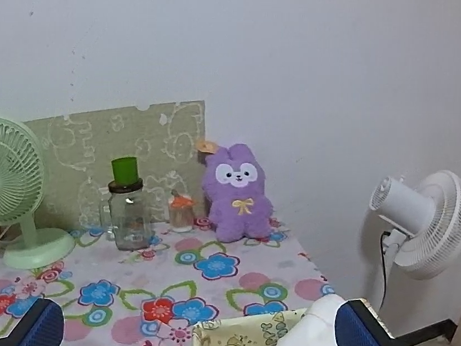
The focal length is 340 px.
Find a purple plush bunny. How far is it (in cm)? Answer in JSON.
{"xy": [233, 183], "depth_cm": 71.0}
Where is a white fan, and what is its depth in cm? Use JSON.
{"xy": [434, 218], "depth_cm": 67.8}
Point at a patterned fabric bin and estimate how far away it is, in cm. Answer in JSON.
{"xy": [233, 341], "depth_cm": 33.8}
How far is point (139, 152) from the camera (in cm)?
77.7
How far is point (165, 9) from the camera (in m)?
0.667
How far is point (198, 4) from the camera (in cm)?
66.9
